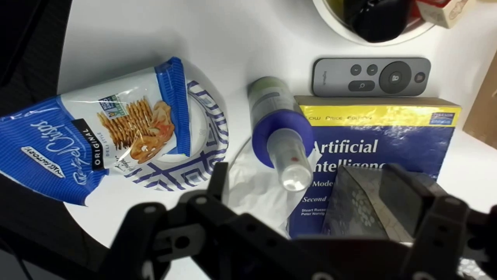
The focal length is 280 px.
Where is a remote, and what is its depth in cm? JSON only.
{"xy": [372, 77], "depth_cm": 33.5}
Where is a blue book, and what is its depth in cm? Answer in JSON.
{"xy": [380, 142], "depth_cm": 33.2}
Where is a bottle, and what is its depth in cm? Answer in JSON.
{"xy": [281, 121], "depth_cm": 21.6}
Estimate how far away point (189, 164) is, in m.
0.380
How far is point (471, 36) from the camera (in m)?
0.328
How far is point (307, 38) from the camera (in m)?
0.322
